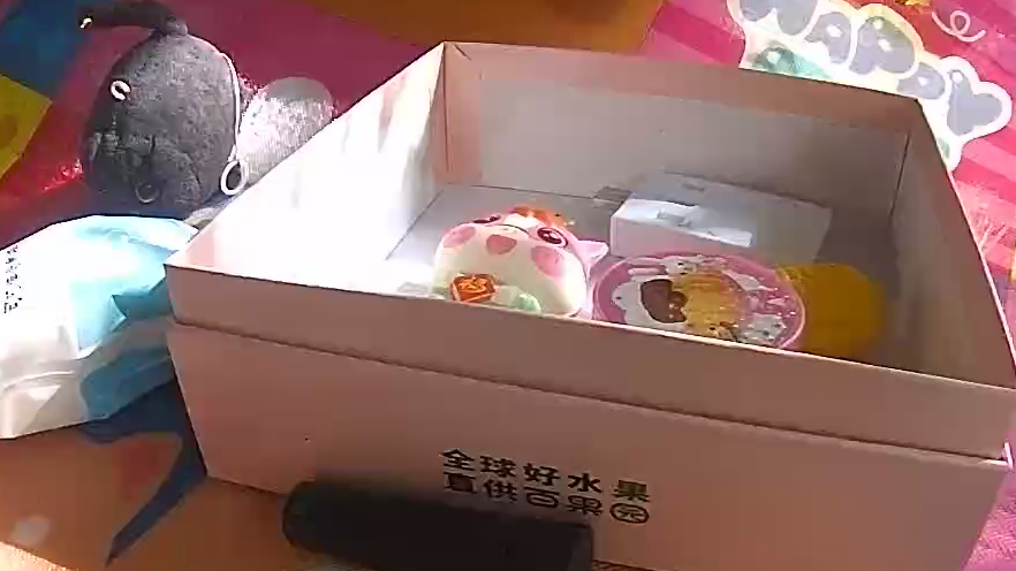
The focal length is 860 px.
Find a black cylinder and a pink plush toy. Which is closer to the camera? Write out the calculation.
Black cylinder: at (439, 533), depth ≈ 19.7 cm
Pink plush toy: at (517, 260), depth ≈ 25.6 cm
Comparison: 19.7 < 25.6
Closer to the camera: black cylinder
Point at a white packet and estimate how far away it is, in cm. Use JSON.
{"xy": [719, 214], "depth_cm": 31.9}
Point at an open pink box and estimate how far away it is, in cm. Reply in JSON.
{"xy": [592, 433], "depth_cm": 18.4}
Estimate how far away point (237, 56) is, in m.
0.384
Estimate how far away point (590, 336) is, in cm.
17.2
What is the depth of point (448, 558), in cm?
19.4
